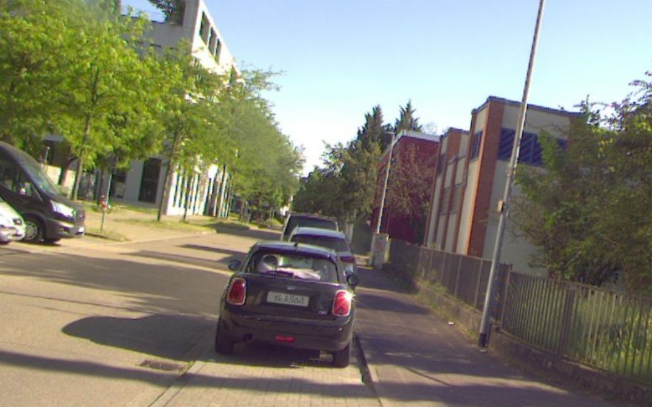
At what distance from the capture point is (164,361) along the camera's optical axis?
32.3 feet

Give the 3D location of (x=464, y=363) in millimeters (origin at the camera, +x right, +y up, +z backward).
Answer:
(2029, -2231, -11786)

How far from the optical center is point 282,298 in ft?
33.4

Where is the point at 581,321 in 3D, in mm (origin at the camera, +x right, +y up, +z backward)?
(3822, -1706, -11914)

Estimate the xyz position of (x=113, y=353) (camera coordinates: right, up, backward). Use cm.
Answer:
(-233, -163, -963)

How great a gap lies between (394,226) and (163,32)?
29954 mm

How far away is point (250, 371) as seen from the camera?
381 inches

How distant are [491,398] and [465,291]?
868cm

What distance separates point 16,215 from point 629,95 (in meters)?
15.1

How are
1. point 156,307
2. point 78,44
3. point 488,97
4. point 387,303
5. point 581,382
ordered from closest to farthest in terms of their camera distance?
point 581,382
point 156,307
point 387,303
point 488,97
point 78,44

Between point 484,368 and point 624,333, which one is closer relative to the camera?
point 624,333

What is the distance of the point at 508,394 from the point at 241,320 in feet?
10.8

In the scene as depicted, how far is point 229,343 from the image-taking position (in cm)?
1035

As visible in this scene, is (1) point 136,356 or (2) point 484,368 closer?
(1) point 136,356

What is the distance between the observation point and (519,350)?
40.4ft

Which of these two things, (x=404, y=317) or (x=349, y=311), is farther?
(x=404, y=317)

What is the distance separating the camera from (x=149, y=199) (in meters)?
75.6

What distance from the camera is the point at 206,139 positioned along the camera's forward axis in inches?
1866

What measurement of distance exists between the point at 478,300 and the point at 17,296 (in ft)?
26.7

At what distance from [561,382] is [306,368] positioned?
3.48m

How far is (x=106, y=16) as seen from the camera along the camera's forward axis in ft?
103

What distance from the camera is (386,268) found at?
120 feet

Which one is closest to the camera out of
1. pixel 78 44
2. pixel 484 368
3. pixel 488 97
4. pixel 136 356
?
pixel 136 356
